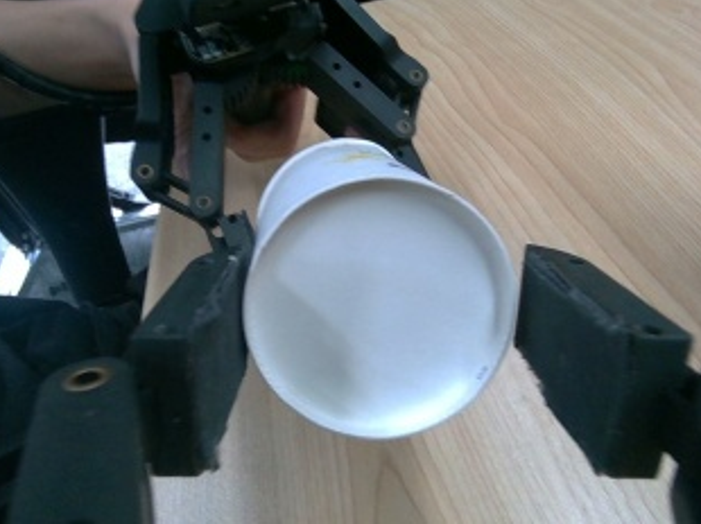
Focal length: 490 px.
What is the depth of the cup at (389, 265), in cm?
9.1
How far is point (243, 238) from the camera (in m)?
0.162
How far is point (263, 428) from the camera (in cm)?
19.1
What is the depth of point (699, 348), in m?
0.183
